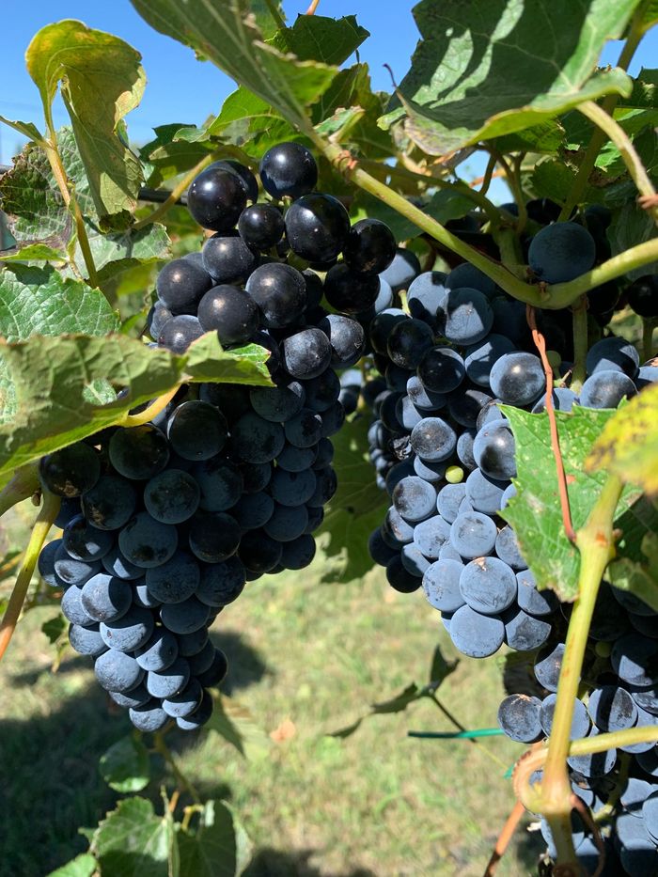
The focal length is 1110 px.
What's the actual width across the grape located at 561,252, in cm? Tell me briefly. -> A grasp on the grape located at 561,252 requires a jaw opening of about 1.8 centimetres.
